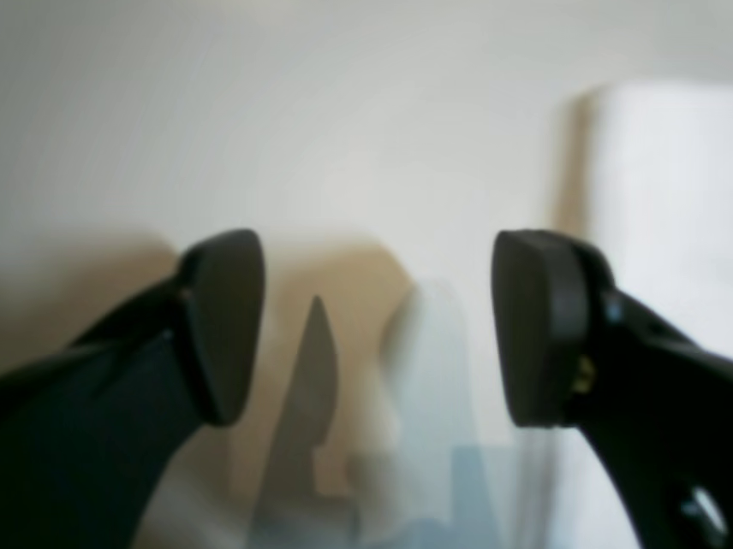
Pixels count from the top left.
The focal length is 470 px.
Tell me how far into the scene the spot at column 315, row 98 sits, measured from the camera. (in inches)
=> Roughly 6.5 inches
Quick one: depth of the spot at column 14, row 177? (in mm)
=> Roughly 187 millimeters
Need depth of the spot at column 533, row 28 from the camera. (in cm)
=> Roughly 15.1 centimeters
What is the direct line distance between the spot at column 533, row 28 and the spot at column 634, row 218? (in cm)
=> Roughly 7.0 centimeters
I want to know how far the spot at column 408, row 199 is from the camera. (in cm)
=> Roughly 15.2 centimeters
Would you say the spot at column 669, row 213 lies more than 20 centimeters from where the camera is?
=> No
